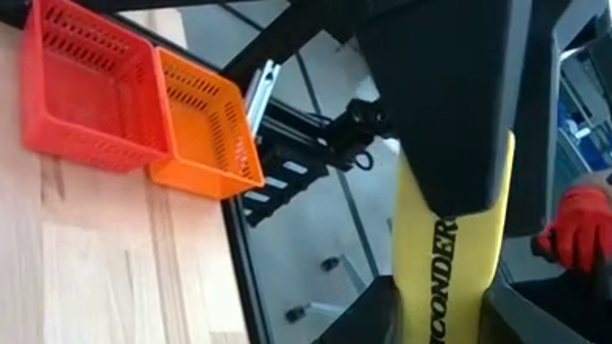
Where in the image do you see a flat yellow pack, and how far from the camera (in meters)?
(448, 272), 0.093 meters

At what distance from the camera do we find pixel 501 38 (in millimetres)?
80

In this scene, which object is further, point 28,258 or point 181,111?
point 181,111

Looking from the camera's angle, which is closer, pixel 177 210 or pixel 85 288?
pixel 85 288

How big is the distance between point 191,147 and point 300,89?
2241 mm

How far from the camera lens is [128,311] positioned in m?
0.438

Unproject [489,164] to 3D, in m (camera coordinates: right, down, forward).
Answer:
(0.032, -0.001, 0.085)

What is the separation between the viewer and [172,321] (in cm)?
46.3

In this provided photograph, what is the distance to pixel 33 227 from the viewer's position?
1.399 ft

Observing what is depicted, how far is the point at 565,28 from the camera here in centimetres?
14.1

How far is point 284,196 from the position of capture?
0.856 meters

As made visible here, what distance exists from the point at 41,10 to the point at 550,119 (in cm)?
50.0

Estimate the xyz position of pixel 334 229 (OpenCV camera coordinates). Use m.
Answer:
(0.141, 0.271, 2.397)

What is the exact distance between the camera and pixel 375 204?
2.858 metres

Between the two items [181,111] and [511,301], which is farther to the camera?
[181,111]

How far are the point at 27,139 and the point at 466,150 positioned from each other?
17.61 inches

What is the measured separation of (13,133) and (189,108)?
21.5 centimetres

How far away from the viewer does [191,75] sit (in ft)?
2.034
